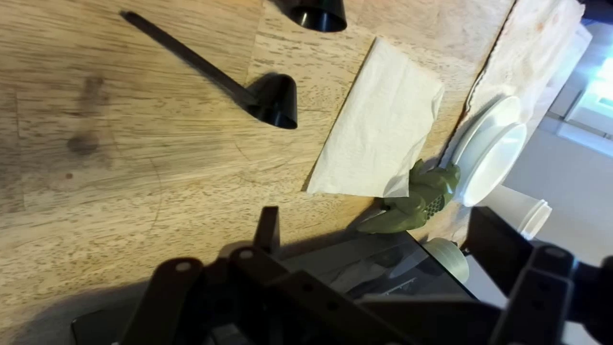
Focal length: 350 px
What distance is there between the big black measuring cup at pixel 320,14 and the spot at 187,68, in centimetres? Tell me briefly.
Straight line: 8.2 cm.

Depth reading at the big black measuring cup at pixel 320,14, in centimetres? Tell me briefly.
The depth is 20.5 cm.

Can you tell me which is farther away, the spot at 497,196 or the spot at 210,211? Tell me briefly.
The spot at 497,196, it's more distant.

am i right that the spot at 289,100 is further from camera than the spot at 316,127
no

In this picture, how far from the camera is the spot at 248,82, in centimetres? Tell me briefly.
21.8 cm from the camera.

